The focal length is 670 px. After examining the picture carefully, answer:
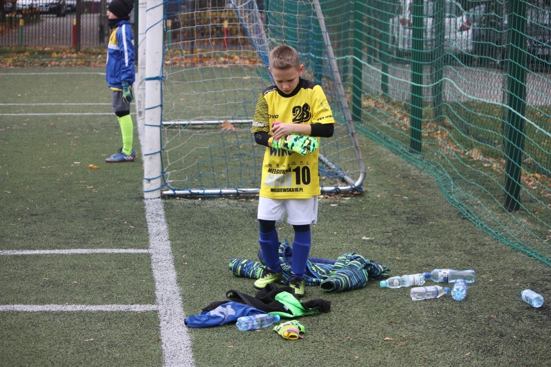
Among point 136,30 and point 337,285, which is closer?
point 337,285

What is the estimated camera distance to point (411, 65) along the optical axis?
928 centimetres

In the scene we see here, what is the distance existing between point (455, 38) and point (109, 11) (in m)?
4.17

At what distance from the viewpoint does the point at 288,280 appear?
4.64m

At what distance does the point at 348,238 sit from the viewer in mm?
5812

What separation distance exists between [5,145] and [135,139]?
183cm

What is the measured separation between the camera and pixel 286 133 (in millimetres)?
4309

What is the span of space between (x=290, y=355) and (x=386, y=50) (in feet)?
25.3

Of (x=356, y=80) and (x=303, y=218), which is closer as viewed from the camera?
(x=303, y=218)

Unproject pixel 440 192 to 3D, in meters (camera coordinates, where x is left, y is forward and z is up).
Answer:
(-1.80, 7.34, -0.10)

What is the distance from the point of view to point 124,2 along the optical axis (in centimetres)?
827

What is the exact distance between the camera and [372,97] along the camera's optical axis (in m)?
11.6

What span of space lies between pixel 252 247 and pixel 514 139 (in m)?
2.73

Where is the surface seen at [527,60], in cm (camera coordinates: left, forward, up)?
(-232, 620, 113)

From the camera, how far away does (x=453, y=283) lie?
4785mm

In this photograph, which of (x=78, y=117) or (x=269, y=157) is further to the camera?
(x=78, y=117)

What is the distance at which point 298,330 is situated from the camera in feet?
12.9

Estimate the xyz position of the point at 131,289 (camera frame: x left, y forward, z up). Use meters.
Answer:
(0.99, 4.62, -0.73)

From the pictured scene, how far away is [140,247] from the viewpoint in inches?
216

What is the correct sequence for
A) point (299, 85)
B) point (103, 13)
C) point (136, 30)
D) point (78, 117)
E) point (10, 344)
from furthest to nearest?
point (103, 13) > point (136, 30) > point (78, 117) > point (299, 85) > point (10, 344)

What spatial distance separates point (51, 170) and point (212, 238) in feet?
10.5

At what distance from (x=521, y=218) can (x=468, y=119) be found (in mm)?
2401

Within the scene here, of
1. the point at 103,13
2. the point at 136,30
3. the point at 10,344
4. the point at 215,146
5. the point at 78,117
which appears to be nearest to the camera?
the point at 10,344
